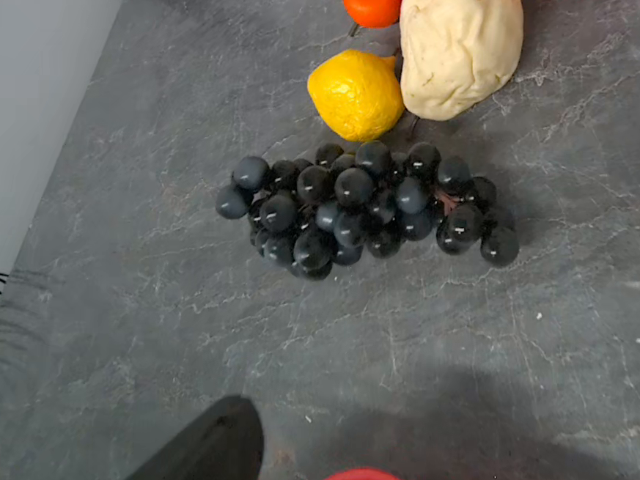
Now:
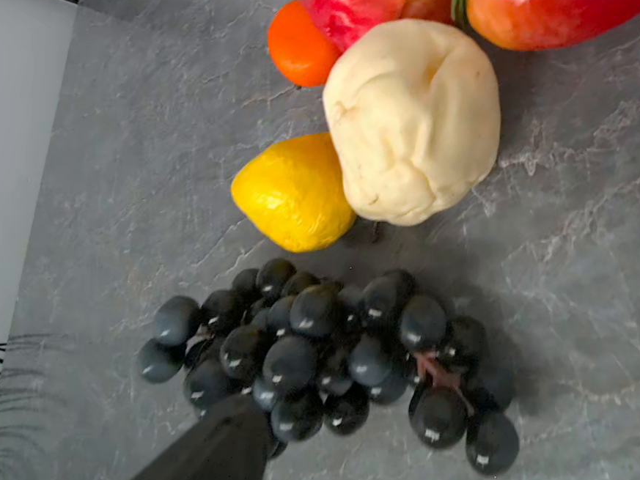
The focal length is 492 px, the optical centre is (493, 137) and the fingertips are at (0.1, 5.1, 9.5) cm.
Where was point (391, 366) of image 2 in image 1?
[427, 201]
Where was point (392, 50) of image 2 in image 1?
out of view
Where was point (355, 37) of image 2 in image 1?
out of view
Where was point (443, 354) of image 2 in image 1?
[465, 199]
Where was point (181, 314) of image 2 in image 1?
[257, 167]
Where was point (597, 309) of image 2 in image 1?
[581, 168]
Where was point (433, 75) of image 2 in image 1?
out of view
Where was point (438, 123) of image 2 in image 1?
[486, 19]
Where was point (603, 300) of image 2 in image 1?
[585, 162]
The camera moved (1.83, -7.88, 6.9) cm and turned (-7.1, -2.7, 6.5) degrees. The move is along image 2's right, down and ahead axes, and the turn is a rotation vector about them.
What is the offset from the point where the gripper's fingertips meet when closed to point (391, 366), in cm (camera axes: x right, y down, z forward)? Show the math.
In image 1: (427, 201)
Lens distortion: small
Without the rotation = (427, 201) rotated by (7.1, 2.7, -6.5) degrees = (455, 145)
Disparity in y = 145 - 366 = -221 px
Pixels from centre = 145 - 137 = 8 px
Depth = (focal length * move down - pixels from centre * move ahead) / disparity = (492 * (-7.88) - 8 * 6.9) / (-221) = (-3876.96 - 55.2) / (-221) = -3932.16 / (-221) = 17.8 cm
Right of the camera ≈ -3.7 cm
Down from the camera ≈ 7.7 cm
Offset = (right, down, depth) - fingertips = (-3.7, 7.7, 17.8) - (0.1, 5.1, 9.5) = (-3.8, 2.6, 8.3) cm
Is that point where the fingertips would close? no
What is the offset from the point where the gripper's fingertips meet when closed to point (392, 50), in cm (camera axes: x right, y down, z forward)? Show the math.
In image 1: out of view, so can't triangulate
Depth by eye ≈ 16.6 cm
Right of the camera ≈ -3.4 cm
Down from the camera ≈ -2.7 cm
Offset = (right, down, depth) - fingertips = (-3.4, -2.7, 16.6) - (0.1, 5.1, 9.5) = (-3.5, -7.8, 7.1) cm
Is that point where the fingertips would close? no
